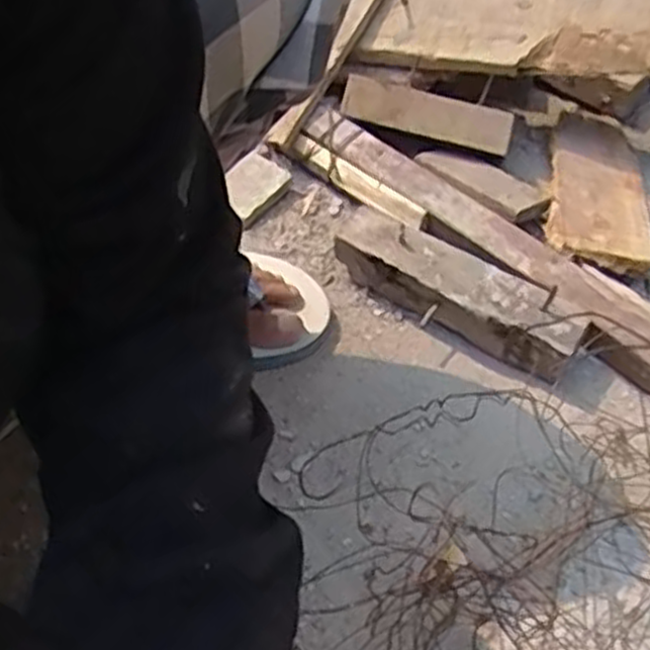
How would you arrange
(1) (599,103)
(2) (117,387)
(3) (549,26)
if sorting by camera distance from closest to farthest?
(2) (117,387) < (3) (549,26) < (1) (599,103)

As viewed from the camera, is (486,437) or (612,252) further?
(612,252)

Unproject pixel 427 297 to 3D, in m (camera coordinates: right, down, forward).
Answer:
(0.077, -0.021, 0.604)

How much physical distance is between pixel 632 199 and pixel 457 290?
0.214 m

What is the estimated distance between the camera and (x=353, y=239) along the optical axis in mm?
625

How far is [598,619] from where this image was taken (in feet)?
1.566

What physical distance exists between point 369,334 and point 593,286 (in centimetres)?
17.4

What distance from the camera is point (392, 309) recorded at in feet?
2.096

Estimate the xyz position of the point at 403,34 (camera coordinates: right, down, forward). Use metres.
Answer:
(0.074, -0.272, 0.755)

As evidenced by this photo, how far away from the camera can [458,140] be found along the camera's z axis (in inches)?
28.59

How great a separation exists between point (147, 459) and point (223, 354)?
59 millimetres

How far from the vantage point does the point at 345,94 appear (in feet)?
2.501

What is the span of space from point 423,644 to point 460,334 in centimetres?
25.1

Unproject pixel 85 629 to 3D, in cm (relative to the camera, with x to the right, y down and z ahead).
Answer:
(-6.9, 8.8, 23.4)

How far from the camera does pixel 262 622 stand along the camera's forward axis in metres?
0.240

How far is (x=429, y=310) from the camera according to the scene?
614 millimetres

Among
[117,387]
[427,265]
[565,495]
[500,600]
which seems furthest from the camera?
[427,265]

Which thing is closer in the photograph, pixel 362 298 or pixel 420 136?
pixel 362 298

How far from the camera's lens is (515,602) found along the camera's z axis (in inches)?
18.92

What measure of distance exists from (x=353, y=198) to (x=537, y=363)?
0.747ft

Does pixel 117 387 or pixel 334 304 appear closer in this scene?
pixel 117 387

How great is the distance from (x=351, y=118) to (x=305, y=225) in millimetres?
116

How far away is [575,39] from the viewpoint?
71.4 centimetres
